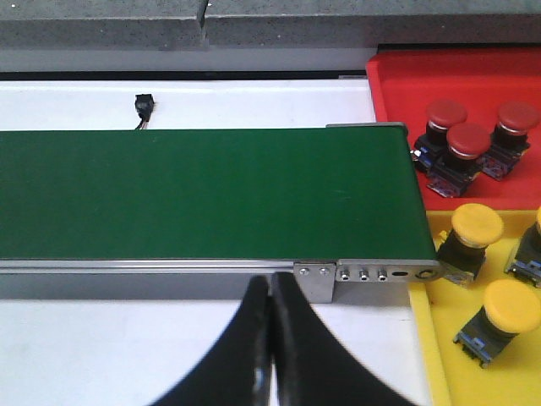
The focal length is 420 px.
Rotate the picture 90 degrees clockwise: which edge, top or bottom, is the red button at (445, 113) now closer to?
bottom
After the wrist spins the camera 360 degrees about its viewing axis, where does the red tray at (482, 79) appear, left or right?
right
